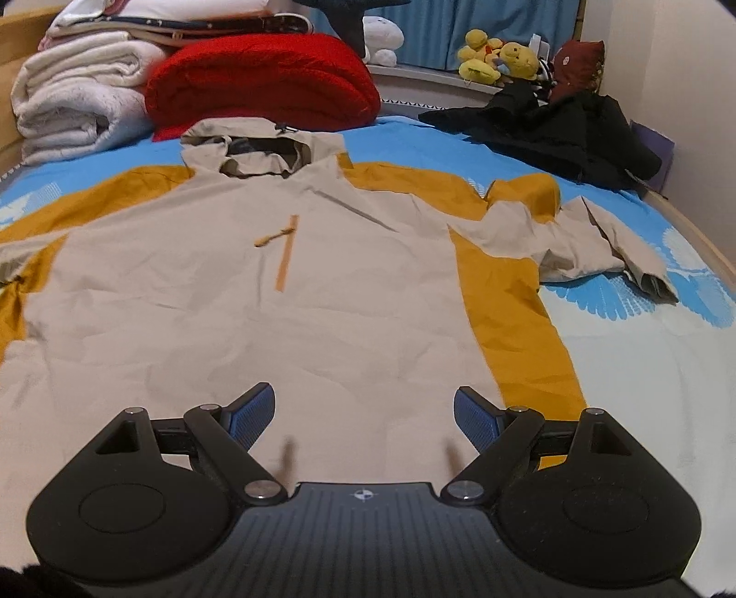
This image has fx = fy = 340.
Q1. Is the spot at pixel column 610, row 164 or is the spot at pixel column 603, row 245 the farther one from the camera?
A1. The spot at pixel column 610, row 164

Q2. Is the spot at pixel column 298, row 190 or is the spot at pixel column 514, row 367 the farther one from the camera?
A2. The spot at pixel column 298, row 190

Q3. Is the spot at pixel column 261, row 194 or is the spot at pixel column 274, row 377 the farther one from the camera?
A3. The spot at pixel column 261, row 194

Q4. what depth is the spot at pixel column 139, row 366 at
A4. Around 20.8 cm

